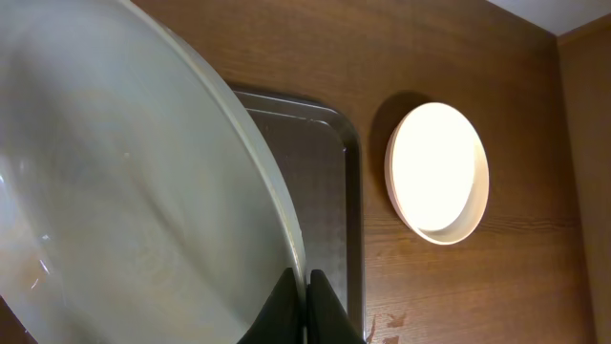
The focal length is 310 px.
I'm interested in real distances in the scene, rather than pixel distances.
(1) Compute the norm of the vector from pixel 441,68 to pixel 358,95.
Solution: About 17.7 cm apart.
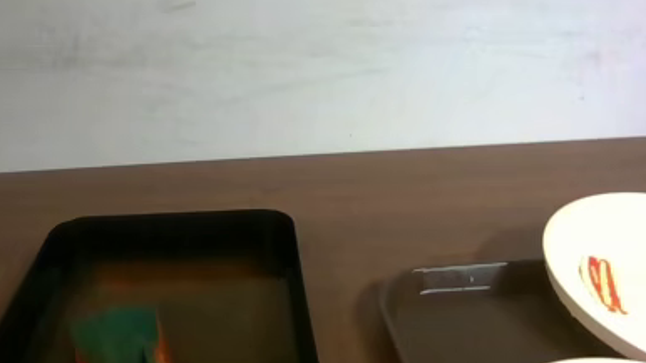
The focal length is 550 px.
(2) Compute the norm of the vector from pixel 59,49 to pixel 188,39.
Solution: About 13.3 cm apart.
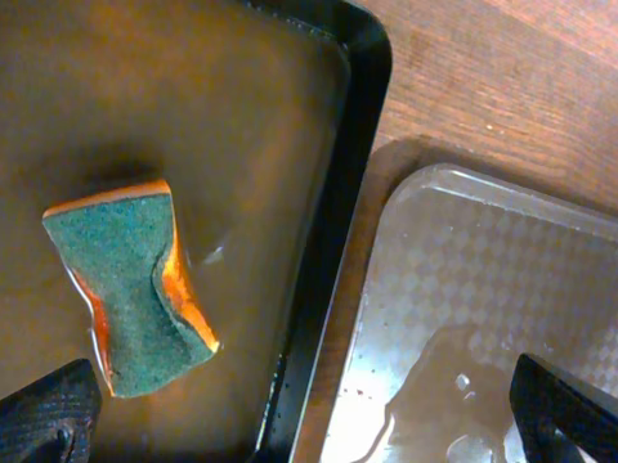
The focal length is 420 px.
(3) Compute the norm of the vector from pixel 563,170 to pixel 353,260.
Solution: About 19.8 cm apart.
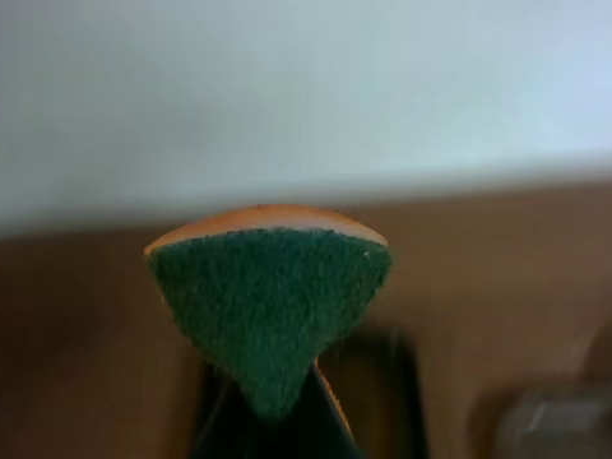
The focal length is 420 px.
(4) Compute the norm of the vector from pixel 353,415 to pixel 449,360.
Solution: About 9.9 cm apart.
